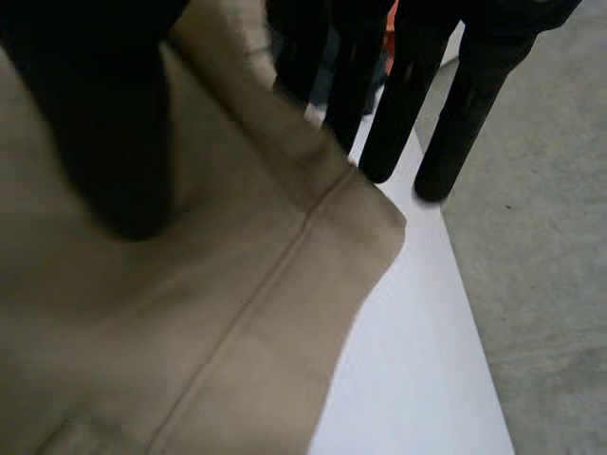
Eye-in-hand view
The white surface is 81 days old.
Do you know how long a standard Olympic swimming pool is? 50 metres
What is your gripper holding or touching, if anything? Tan fabric, by the look of it
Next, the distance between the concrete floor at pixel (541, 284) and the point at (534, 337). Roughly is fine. Roughly 3 in
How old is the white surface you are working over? 81 days
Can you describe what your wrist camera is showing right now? A piece of tan fabric with a stitched seam fills much of the left side, with black gripper fingers reaching in from the top. Beneath it is a smooth white surface, and a grey floor is visible to the right.
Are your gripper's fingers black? Yes, the fingers are black.
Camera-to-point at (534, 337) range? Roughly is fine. Roughly 19 in
